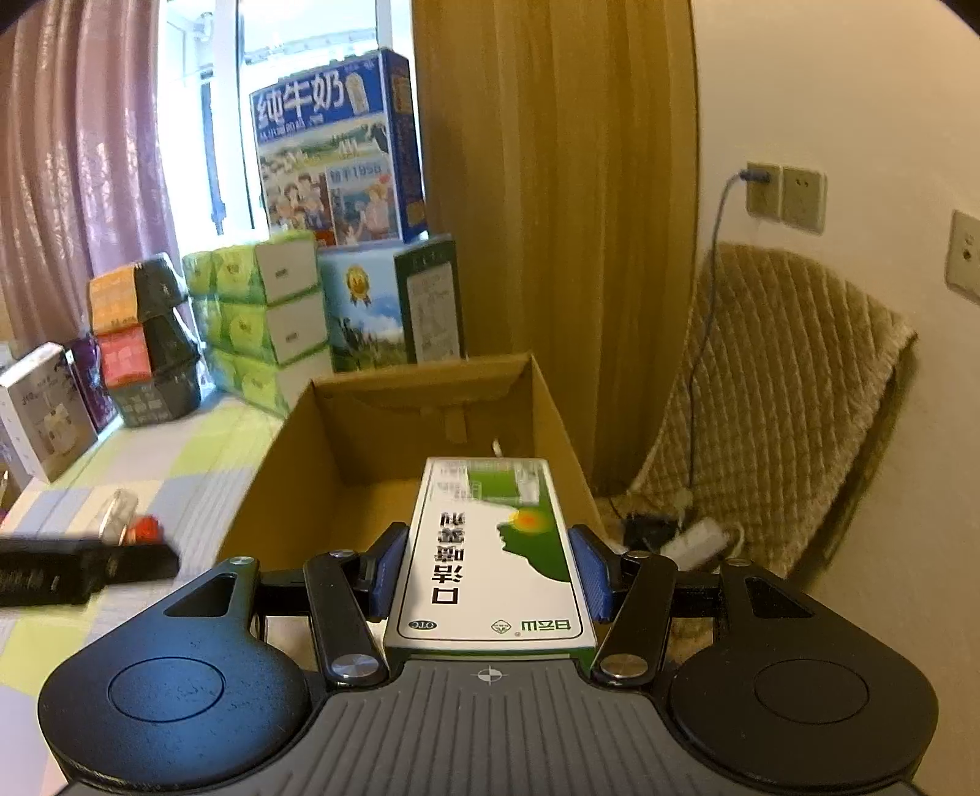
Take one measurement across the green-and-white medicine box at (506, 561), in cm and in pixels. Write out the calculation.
True size ≈ 4.5 cm
Edge pixels: (402, 561), (573, 561)
Apparent size = 573 - 402 = 171 px
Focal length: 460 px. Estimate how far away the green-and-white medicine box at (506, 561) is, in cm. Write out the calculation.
Distance from the camera = focal length * true size / apparent size = 460 * 4.5 / 171 = 12.1 cm
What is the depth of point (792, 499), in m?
0.522
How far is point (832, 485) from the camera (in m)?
0.454
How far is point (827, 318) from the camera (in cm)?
45.0
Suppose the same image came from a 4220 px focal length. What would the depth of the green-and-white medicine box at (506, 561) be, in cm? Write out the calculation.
Distance from the camera = focal length * true size / apparent size = 4220 * 4.5 / 171 = 111.1 cm
